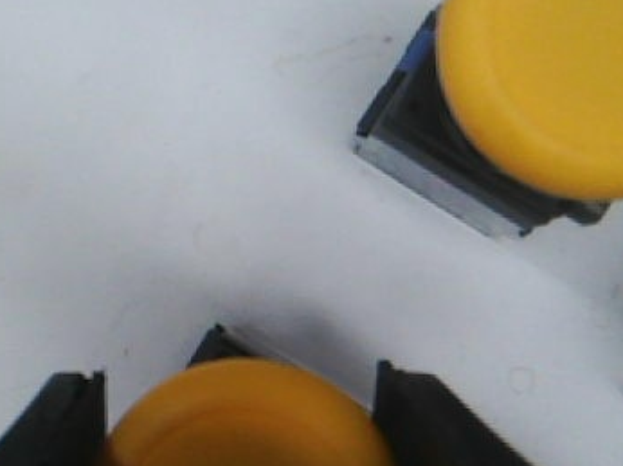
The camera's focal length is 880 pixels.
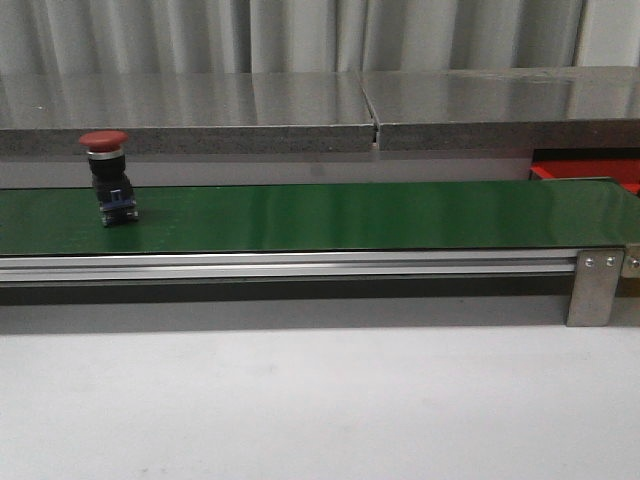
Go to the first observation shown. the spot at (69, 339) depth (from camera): 17 centimetres.
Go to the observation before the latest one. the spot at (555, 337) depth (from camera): 18 centimetres.
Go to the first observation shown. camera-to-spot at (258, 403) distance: 10 centimetres.
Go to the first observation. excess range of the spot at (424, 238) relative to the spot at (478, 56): 7 centimetres.
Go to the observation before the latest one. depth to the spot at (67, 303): 17 centimetres.
